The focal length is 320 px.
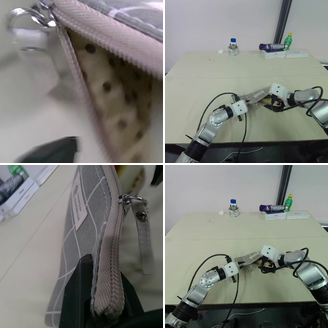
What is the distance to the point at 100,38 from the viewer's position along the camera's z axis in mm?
87

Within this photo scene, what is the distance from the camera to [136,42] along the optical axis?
0.078 meters

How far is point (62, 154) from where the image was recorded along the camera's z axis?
8.6cm

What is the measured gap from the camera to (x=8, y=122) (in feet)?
0.496

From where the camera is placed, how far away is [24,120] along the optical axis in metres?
0.151

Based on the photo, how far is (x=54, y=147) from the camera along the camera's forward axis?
0.282ft
